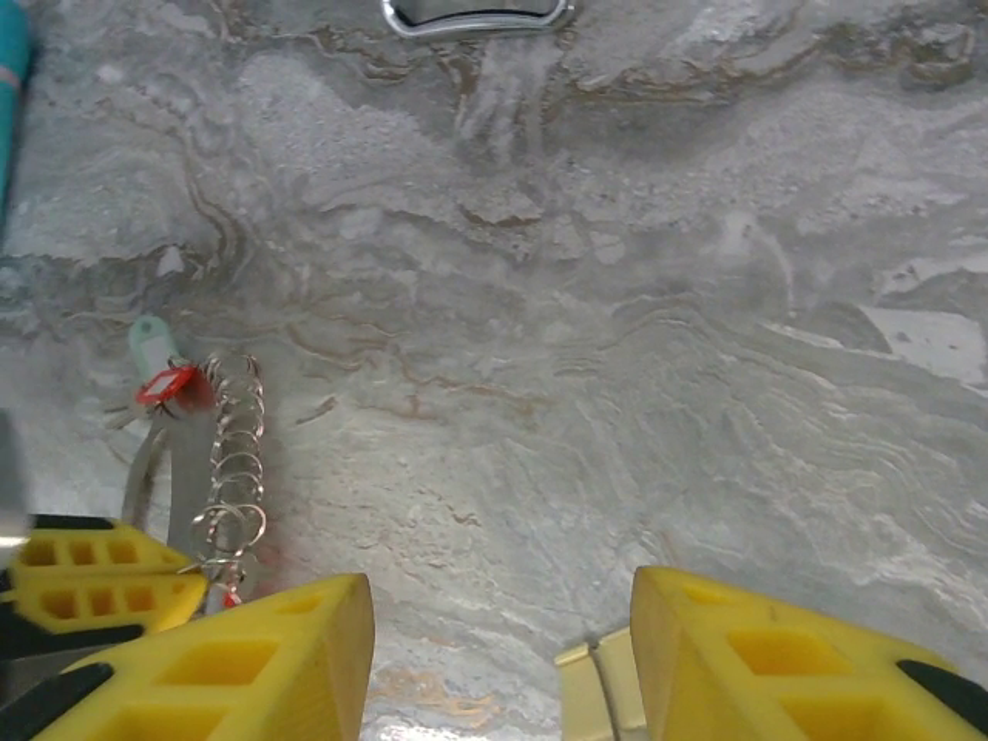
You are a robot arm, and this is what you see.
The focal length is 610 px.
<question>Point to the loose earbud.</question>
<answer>I don't see any loose earbud in this image.</answer>
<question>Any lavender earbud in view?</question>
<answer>No</answer>
<question>Point to a red tag.</question>
<answer>(162, 388)</answer>
<question>Give the lateral move that would center the gripper on the pale tag at pixel (148, 331). Measure in mm.</question>
<answer>Left: 197 mm</answer>
